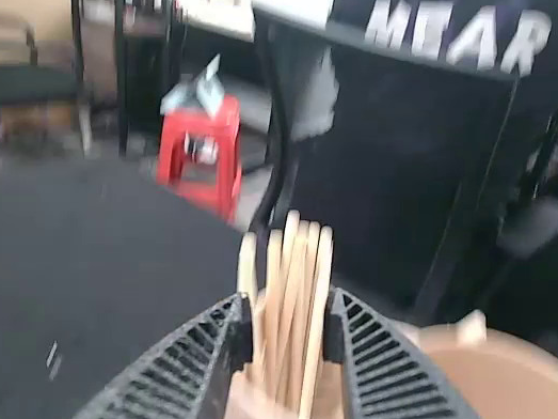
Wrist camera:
Estimate the camera's range to the surface at (83, 305). Use centimetres.
Answer:
Approx. 40.8 cm.
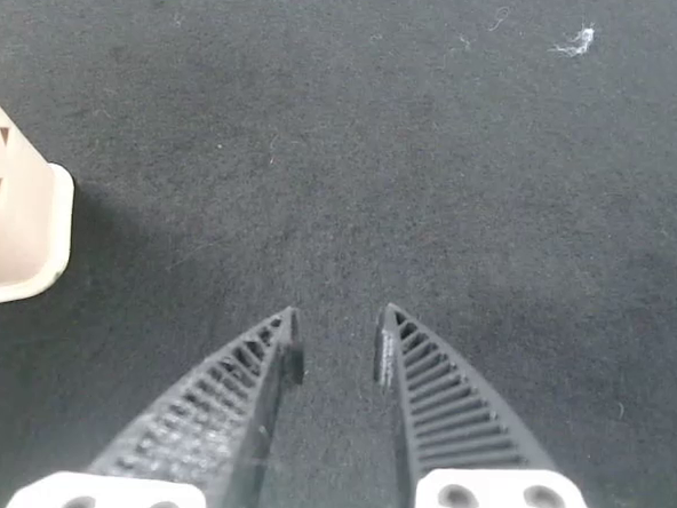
Estimate the camera's range to the surface at (538, 486). Use centimetres.
Answer:
Approx. 7.9 cm.
